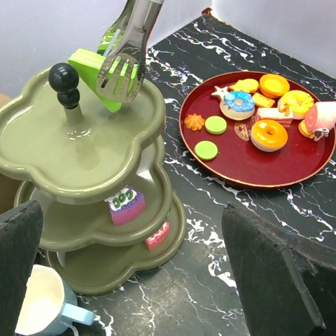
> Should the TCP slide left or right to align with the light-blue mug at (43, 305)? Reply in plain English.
The answer is left.
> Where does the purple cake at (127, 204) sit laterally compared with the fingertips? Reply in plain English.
0.9 cm to the left or so.
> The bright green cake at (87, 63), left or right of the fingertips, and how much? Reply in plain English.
4.5 cm to the left, more or less.
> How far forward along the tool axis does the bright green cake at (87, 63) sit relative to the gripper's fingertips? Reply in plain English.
19.0 cm more.
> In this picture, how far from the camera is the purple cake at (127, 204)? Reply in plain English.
Maybe 37.4 cm.
